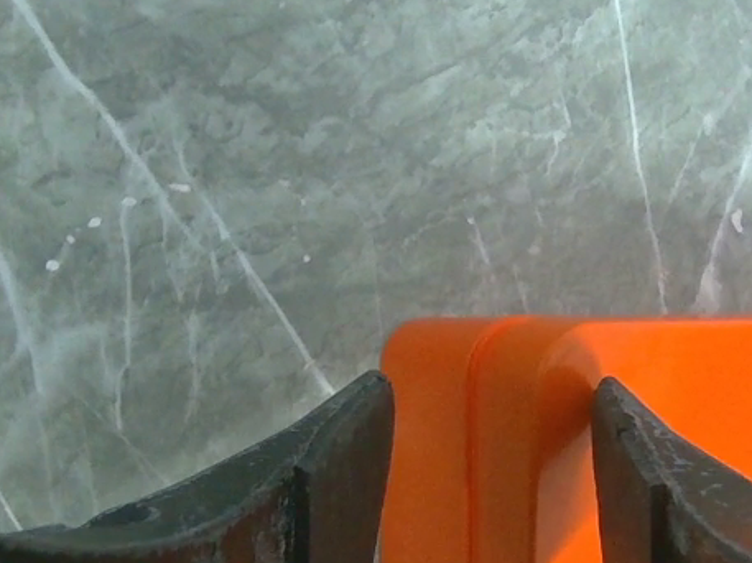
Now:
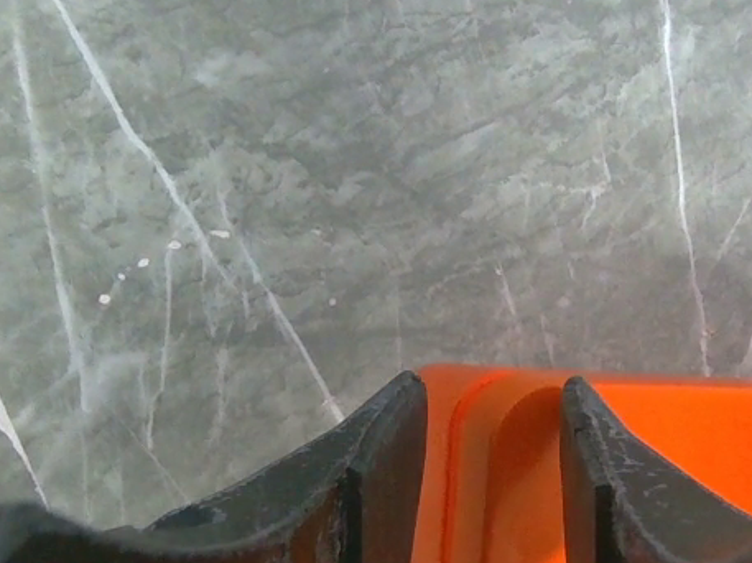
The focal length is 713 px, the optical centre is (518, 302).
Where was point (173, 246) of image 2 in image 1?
[128, 202]
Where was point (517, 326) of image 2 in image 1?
[491, 276]
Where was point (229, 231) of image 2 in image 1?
[190, 184]
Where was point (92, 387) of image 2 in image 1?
[47, 366]
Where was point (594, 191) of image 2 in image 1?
[556, 137]
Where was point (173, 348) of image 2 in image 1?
[137, 317]
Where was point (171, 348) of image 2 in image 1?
[135, 317]
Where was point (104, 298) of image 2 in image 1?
[52, 265]
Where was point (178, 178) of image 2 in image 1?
[127, 125]
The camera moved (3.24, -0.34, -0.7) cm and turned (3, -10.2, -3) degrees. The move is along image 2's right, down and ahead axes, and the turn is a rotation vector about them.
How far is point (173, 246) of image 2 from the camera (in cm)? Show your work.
Match in image 1: (128, 202)
Lens distortion: small
Without the rotation = (128, 202) rotated by (-3, 10.2, 3) degrees = (286, 230)
Parallax in x = 286 - 173 = 113 px
Pixels from centre = 286 - 518 = -232 px
Depth = (focal length × move right - pixels from centre × move ahead) / parallax = (713 × 3.24 - (-232) × (-0.7)) / 113 = (2310.12 - 162.4) / 113 = 2147.72 / 113 = 19.0 cm
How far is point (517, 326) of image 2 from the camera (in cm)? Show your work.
Match in image 1: (491, 276)
Lens distortion: small
Without the rotation = (491, 276) rotated by (-3, 10.2, 3) degrees = (619, 315)
Parallax in x = 619 - 517 = 102 px
Pixels from centre = 619 - 518 = 101 px
Depth = (focal length × move right - pixels from centre × move ahead) / parallax = (713 × 3.24 - 101 × (-0.7)) / 102 = (2310.12 - (-70.7)) / 102 = 2380.82 / 102 = 23.3 cm
